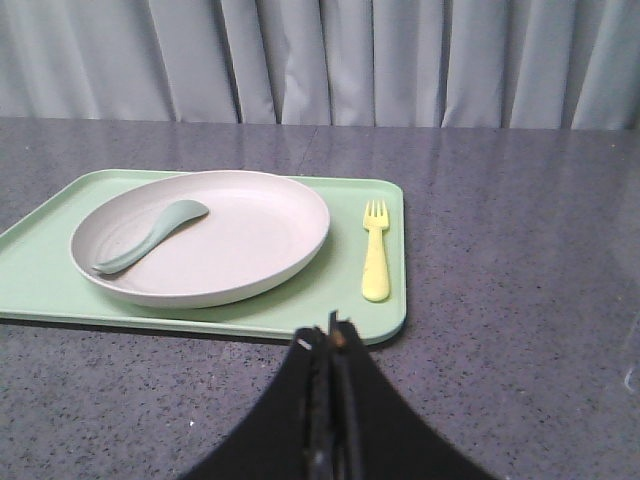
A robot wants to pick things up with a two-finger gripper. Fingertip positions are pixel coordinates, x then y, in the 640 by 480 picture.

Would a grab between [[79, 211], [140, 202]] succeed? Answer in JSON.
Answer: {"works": false, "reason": "finger_hits_object"}

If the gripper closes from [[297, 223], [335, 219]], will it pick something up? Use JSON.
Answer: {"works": true}

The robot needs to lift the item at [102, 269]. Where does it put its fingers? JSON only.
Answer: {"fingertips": [[63, 260], [136, 249]]}

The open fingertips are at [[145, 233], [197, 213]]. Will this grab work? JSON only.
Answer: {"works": false, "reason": "finger_hits_object"}

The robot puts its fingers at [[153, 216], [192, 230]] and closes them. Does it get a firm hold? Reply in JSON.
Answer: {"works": true}

